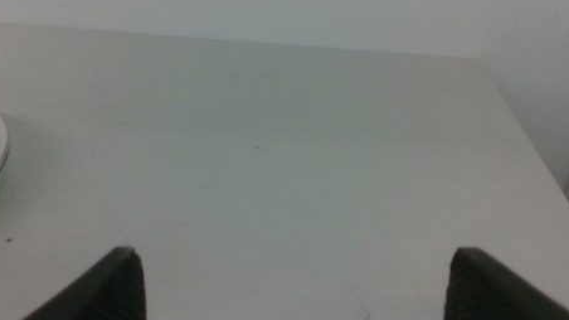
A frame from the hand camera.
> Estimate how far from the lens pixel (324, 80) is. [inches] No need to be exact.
Seen from the camera, pixel (324, 80) lies at a depth of 22 in.
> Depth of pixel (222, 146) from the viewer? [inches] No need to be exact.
The distance between the lens and pixel (222, 146) is 18 in.
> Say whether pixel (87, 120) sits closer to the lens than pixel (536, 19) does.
Yes
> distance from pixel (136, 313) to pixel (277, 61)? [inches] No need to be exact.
Taking depth into account, pixel (136, 313) and pixel (277, 61) are 20 in apart.
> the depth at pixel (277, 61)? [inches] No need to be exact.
The scene depth at pixel (277, 61) is 23 in.
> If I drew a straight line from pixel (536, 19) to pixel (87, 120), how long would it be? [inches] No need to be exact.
Measured point to point, pixel (536, 19) and pixel (87, 120) are 19 in apart.
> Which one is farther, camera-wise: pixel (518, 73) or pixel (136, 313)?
As for pixel (518, 73) and pixel (136, 313), the farther away is pixel (518, 73).
